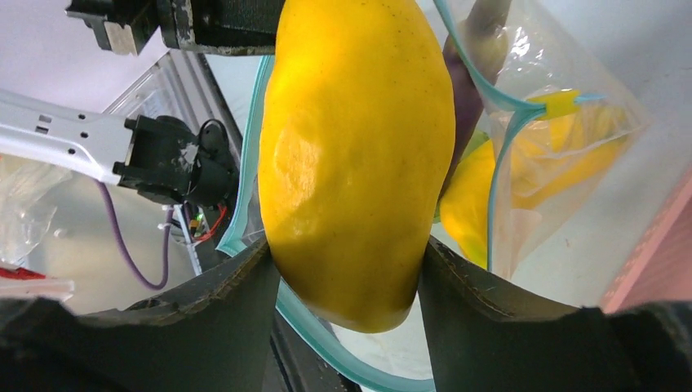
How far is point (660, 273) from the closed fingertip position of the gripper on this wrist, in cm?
29.1

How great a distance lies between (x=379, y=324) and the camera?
119mm

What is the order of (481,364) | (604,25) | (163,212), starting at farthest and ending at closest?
(163,212) > (604,25) > (481,364)

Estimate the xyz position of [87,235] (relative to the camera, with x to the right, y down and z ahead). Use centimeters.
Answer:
(-43.8, 6.4, 58.3)

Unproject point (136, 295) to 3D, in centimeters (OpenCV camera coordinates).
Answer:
(-30.7, 14.1, 50.4)

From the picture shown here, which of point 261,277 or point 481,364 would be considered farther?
point 261,277

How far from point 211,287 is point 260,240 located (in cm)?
4.1

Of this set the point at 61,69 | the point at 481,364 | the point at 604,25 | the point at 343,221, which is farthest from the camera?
the point at 61,69

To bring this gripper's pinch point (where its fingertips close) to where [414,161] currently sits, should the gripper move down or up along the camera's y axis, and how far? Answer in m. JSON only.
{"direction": "up", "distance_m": 0.027}

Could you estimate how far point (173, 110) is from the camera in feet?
1.887

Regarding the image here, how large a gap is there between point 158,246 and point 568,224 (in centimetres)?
51.8

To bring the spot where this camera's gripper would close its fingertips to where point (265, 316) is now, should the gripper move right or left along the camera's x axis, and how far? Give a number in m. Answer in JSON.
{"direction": "left", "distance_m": 0.028}

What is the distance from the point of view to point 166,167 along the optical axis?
14.31 inches

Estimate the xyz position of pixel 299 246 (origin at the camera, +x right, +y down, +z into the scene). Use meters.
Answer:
(-0.015, 0.015, 0.106)

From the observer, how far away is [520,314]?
0.066m

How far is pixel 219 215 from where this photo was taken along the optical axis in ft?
1.530

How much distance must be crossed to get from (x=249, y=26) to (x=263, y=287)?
0.302ft

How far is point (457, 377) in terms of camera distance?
9.1 centimetres

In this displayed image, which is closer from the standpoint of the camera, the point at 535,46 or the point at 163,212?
the point at 535,46

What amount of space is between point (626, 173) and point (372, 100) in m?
0.326

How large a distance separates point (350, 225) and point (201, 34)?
0.083 m

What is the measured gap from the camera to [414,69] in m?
0.096

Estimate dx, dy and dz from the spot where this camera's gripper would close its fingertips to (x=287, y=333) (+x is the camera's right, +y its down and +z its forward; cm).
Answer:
(-6.9, 13.7, 24.7)

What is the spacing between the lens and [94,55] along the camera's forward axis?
1.861ft

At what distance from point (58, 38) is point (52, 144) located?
335 mm

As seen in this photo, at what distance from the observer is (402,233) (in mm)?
105

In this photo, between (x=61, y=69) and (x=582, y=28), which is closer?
(x=582, y=28)
